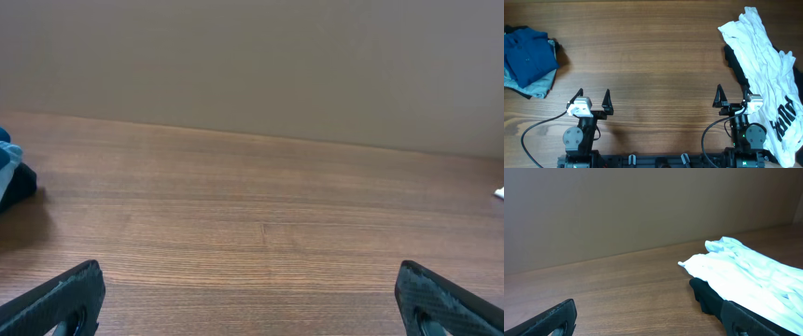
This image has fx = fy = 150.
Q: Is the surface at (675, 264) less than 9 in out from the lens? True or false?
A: False.
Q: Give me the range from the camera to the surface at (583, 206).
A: Around 22 in.
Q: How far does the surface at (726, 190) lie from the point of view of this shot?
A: Around 20 in.
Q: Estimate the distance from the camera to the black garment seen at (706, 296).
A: Around 12 in.
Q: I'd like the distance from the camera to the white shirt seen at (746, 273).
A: Around 14 in.
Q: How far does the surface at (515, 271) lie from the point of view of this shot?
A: Around 28 in.
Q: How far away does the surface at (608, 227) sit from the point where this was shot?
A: Around 23 in.
